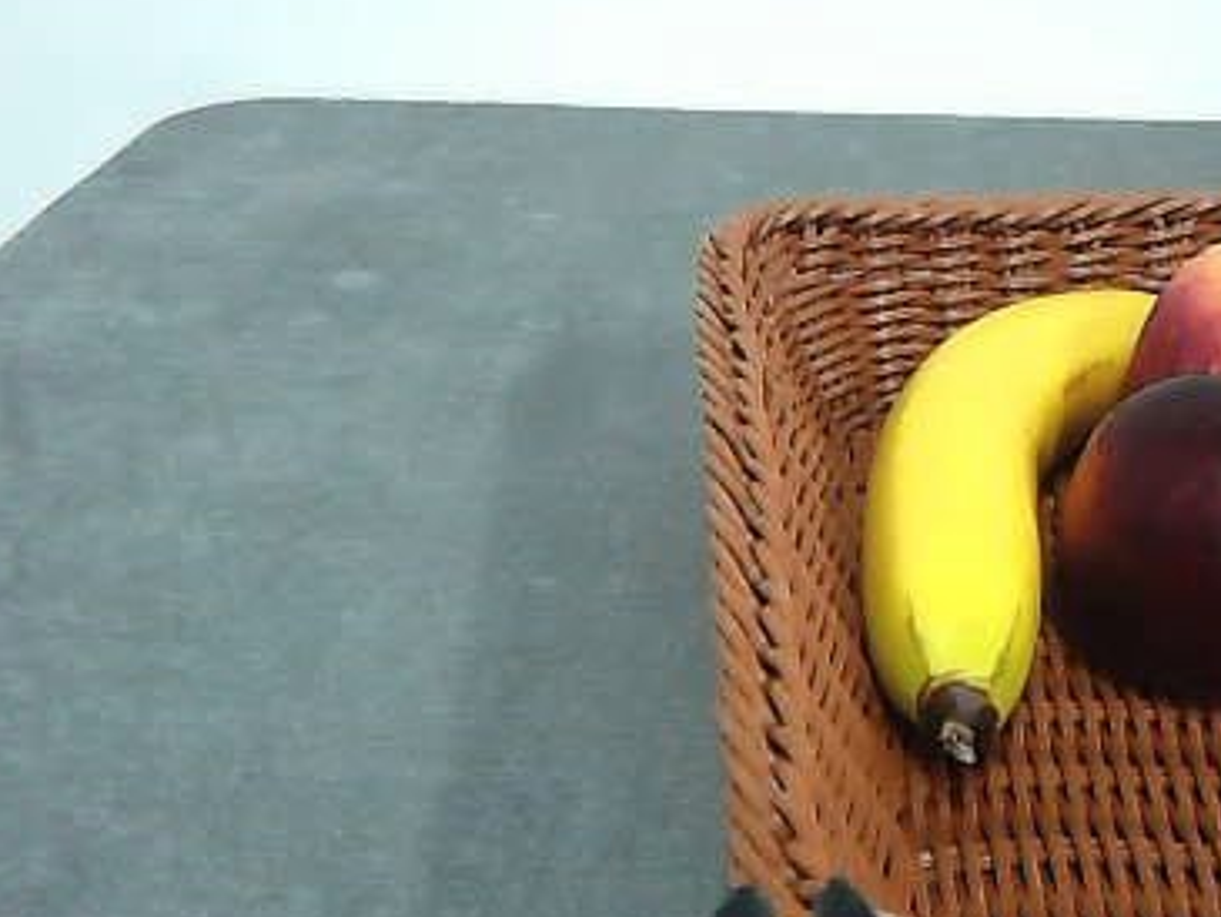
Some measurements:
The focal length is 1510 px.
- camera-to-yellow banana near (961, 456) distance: 32.2 cm
